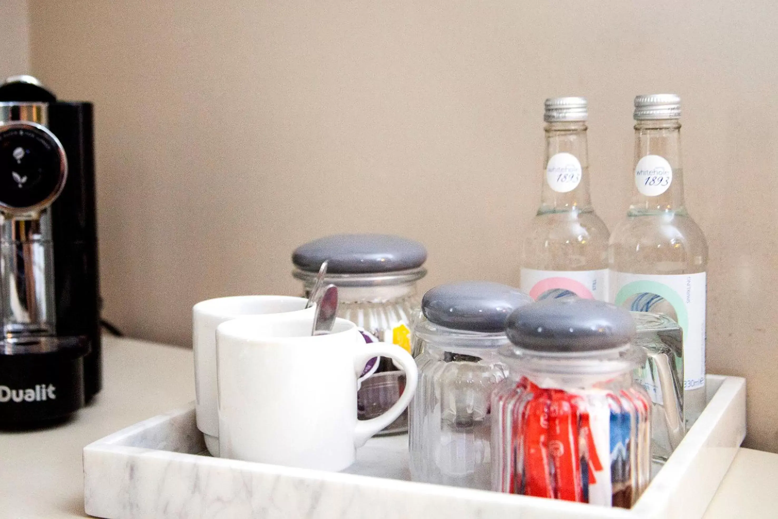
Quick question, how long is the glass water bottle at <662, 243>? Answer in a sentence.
In the real world, the longest dimension of the glass water bottle at <662, 243> is about 0.213 metres.
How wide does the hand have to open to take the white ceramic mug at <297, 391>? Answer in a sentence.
From the image, the width of the white ceramic mug at <297, 391> is estimated at 0.083 metres.
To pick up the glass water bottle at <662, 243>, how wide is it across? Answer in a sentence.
Width-wise, the glass water bottle at <662, 243> comes in at 0.062 metres.
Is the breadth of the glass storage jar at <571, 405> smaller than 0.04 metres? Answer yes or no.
no
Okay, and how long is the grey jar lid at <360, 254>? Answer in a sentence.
Based on the photo, the length of the grey jar lid at <360, 254> is estimated at 0.087 metres.
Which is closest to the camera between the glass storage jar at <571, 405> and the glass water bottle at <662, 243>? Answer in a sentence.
Between the glass storage jar at <571, 405> and the glass water bottle at <662, 243>, the lens is nearest to the glass storage jar.
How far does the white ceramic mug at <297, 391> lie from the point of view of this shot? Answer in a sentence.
The white ceramic mug at <297, 391> is at a depth of 0.694 metres.
